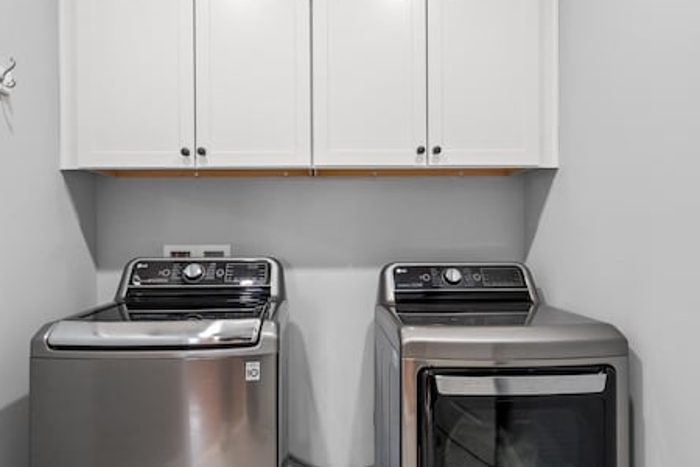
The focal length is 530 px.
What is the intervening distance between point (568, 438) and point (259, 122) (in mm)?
1441

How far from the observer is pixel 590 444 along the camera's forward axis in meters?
1.48

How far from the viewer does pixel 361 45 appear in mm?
1954

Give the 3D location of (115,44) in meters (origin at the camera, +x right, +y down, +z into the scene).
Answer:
(-0.86, -0.69, 1.91)

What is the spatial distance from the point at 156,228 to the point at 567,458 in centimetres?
176

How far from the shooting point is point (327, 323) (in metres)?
2.29

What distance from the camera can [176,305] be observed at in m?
1.95

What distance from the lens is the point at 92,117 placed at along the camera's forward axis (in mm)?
1909

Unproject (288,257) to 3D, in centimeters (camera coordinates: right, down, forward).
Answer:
(-27, 10, 227)

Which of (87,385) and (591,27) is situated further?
(591,27)

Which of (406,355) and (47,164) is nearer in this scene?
(406,355)

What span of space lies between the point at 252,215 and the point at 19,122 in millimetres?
924

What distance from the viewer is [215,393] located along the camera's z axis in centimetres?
141

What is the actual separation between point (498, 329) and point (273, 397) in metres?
0.66

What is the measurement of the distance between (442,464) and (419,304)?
703mm

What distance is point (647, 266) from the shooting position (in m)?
1.45

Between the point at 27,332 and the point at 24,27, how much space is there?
0.98 metres

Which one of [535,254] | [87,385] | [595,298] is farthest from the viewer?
[535,254]

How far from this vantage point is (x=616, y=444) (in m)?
1.46

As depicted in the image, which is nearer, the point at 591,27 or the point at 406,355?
the point at 406,355

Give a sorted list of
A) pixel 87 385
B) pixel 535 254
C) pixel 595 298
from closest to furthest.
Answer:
1. pixel 87 385
2. pixel 595 298
3. pixel 535 254

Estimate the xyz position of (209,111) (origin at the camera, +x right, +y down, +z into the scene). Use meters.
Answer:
(-0.52, -0.45, 1.93)

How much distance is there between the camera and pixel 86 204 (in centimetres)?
213
